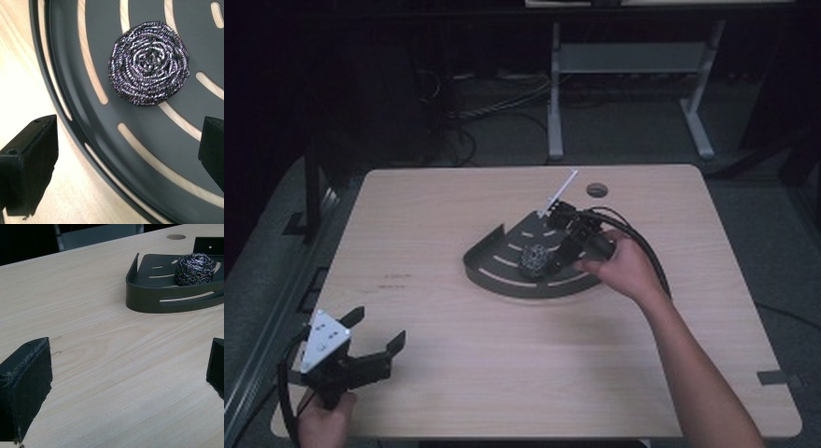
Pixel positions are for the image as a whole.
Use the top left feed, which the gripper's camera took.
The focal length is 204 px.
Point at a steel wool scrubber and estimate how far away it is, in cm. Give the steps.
Pixel: (149, 62)
Edge pixels: (114, 87), (181, 42)
Size in pixels = sqrt((181 - 114)^2 + (87 - 42)^2) = 81 px
True size: about 5.7 cm
Distance from the camera = focal length * true size / size in pixels = 204 * 5.7 / 81 = 14.4 cm
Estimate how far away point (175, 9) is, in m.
0.182
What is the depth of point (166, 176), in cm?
17.0
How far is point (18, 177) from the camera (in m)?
0.065
